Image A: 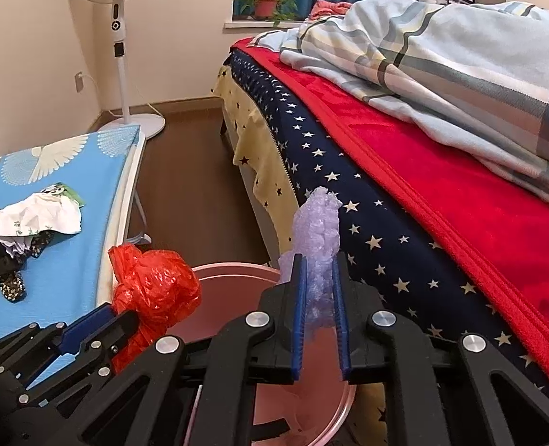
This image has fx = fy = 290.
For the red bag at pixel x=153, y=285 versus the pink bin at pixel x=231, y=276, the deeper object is the pink bin.
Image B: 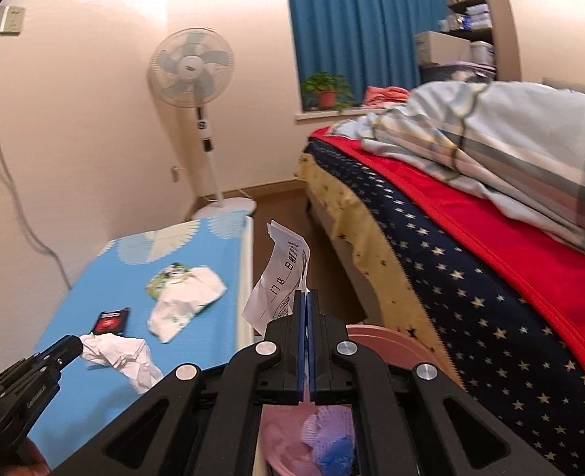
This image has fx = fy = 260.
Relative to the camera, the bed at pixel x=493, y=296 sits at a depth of 18 centimeters.
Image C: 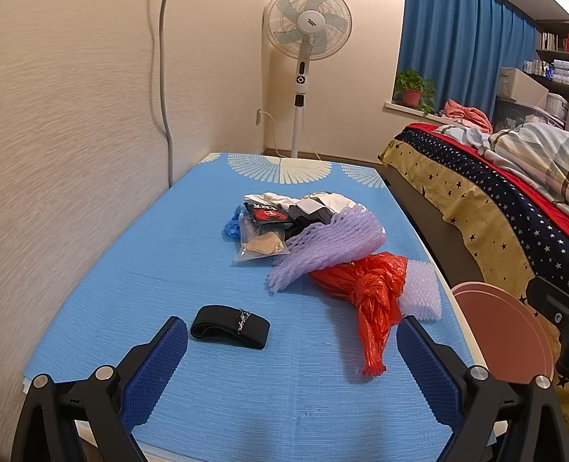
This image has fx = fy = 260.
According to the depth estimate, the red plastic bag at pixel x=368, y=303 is 23 centimeters from the camera.
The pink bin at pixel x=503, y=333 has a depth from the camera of 35 centimeters.
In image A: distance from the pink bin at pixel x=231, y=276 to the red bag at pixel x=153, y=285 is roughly 18 centimeters
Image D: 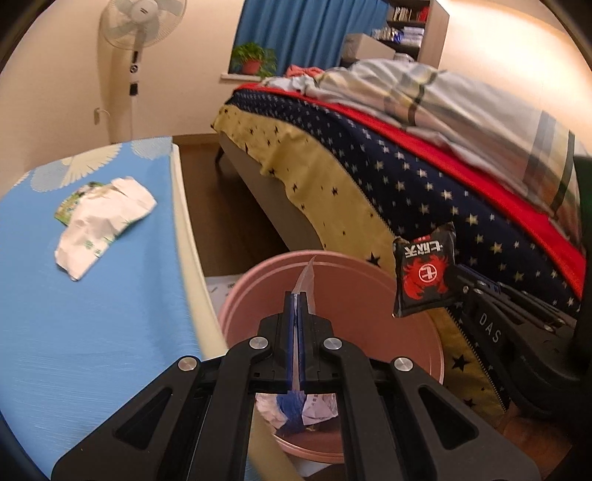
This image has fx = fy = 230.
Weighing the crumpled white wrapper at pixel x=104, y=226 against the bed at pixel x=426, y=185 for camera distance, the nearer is the crumpled white wrapper.
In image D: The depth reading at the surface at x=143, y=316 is 14 centimeters.
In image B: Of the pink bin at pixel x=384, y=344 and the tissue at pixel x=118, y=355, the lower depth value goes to the tissue.
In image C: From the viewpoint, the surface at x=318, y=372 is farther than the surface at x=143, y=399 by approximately 14 centimeters.
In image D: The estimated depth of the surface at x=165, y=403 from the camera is 5 centimeters.
